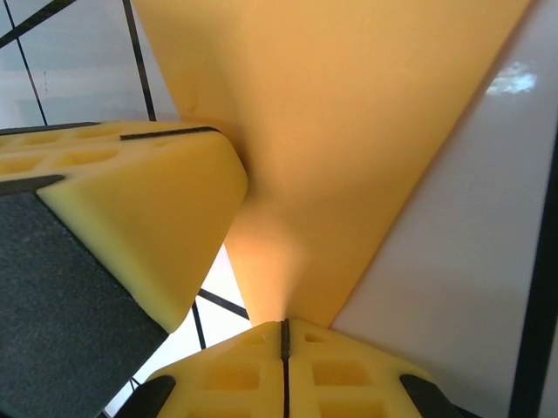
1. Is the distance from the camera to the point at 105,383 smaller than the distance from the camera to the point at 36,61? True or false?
true
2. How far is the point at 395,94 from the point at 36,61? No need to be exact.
approx. 16 cm
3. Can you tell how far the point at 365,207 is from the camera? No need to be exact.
approx. 7 cm
